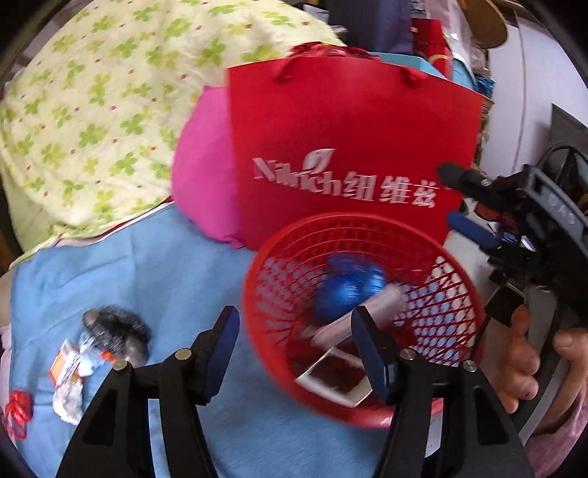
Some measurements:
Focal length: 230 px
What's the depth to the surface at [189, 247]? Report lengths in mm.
445 millimetres
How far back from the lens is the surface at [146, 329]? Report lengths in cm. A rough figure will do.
24 centimetres
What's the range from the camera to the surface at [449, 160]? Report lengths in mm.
204 millimetres
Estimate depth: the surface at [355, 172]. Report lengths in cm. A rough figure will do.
24 centimetres
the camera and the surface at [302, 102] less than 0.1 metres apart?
no
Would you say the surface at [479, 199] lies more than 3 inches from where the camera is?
yes
